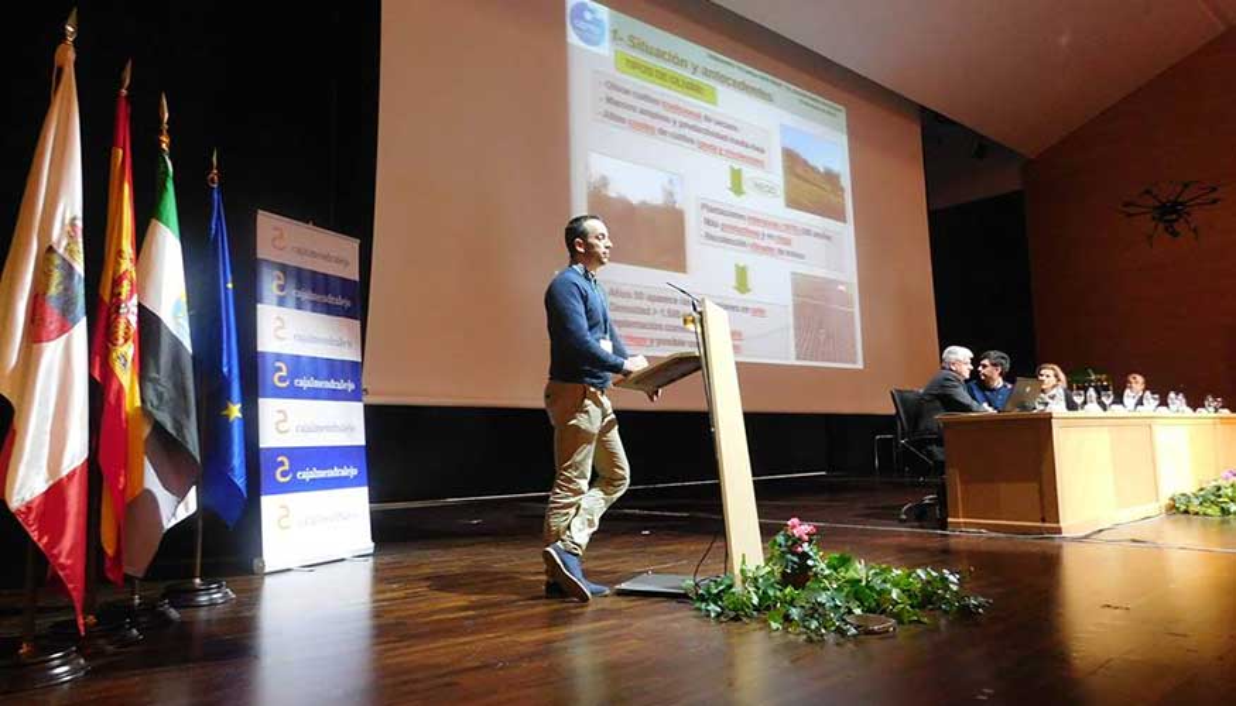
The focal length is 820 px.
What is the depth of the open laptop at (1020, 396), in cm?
466.8
